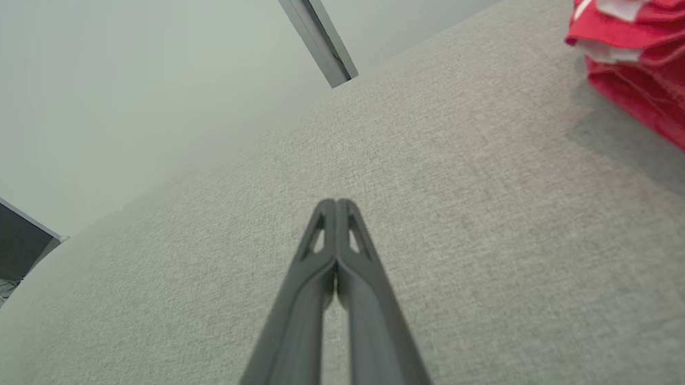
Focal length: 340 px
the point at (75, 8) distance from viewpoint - 58.5 centimeters
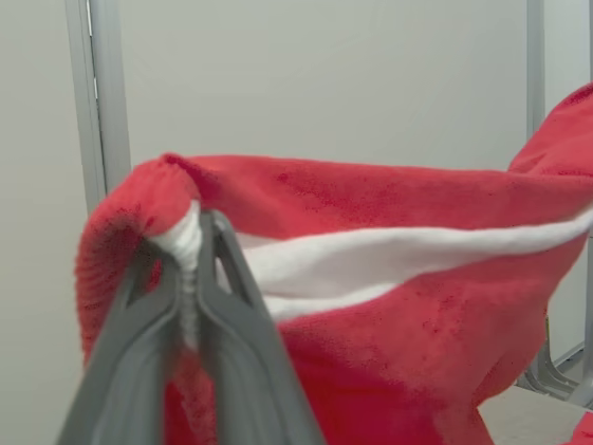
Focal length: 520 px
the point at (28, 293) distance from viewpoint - 58.6 centimeters
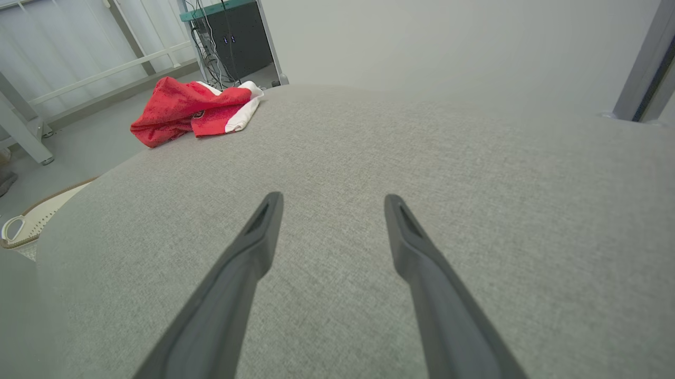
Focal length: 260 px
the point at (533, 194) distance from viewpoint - 18.1 centimeters
